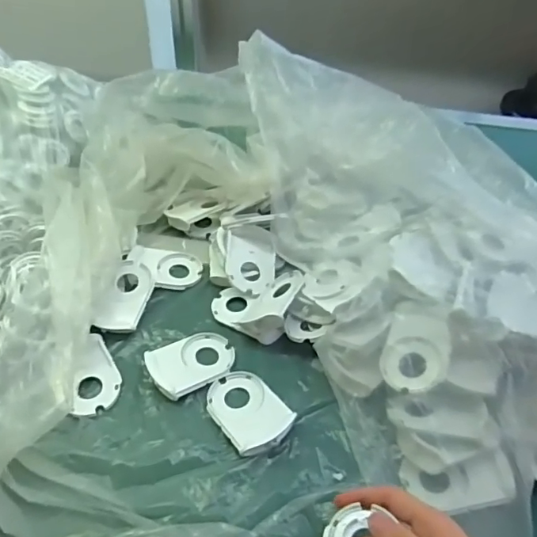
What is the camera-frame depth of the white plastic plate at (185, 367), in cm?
48.6
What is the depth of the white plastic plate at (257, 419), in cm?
44.6
